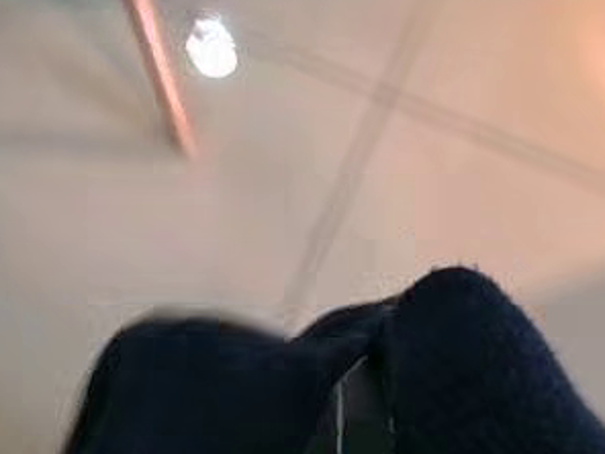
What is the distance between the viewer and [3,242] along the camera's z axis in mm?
855

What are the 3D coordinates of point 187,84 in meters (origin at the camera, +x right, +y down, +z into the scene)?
(-0.128, -0.158, 0.947)

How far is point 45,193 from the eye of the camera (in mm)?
877

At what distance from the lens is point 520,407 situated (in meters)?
0.077

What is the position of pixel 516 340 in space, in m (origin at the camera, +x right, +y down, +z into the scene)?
(0.023, 0.012, 0.087)

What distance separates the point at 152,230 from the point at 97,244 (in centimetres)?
5.7

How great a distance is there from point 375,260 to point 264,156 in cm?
16.8

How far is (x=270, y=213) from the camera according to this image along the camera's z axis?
886 millimetres

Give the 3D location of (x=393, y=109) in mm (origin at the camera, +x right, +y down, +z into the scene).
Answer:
(105, -135, 961)

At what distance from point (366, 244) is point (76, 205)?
0.993ft

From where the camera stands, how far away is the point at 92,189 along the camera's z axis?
88.2 cm

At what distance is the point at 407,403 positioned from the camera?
85 mm

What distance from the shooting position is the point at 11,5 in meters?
0.973

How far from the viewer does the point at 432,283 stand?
0.101 metres

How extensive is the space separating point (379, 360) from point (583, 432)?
2.9cm

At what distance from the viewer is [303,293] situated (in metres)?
0.848
